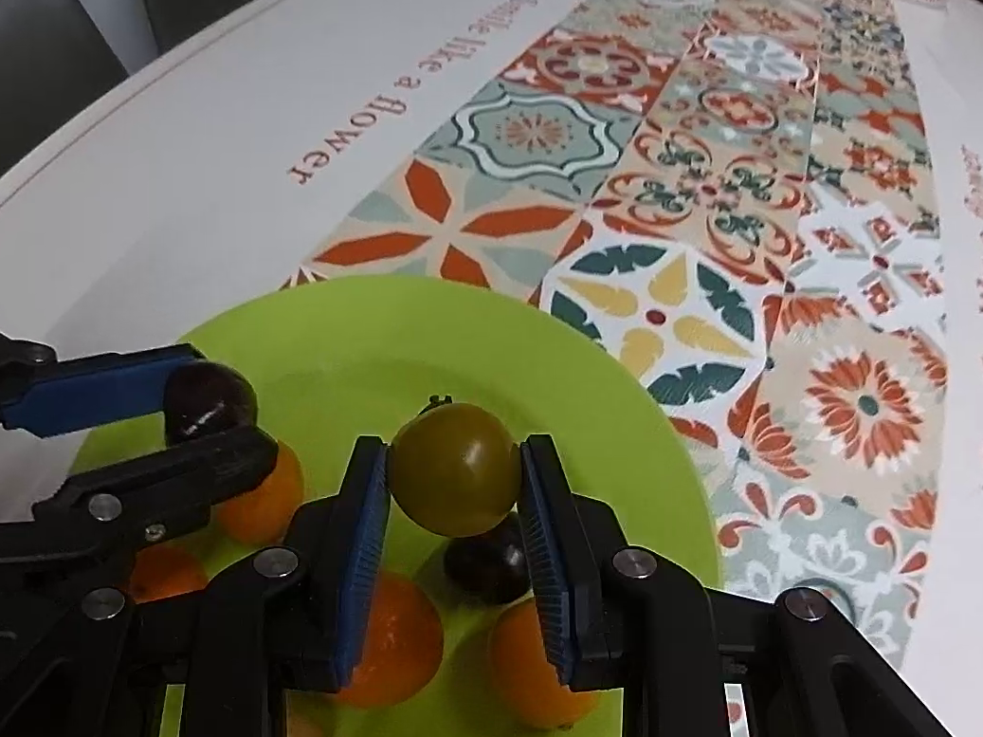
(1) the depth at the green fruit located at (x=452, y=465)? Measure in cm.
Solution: About 10.9 centimeters from the camera.
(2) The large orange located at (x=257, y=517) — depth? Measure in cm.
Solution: Estimated at 15.7 centimeters.
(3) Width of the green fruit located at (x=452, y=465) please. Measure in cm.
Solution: Something like 2.7 centimeters.
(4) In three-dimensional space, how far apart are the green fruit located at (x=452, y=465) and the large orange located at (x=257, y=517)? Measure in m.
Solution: I'd say 0.082 meters.
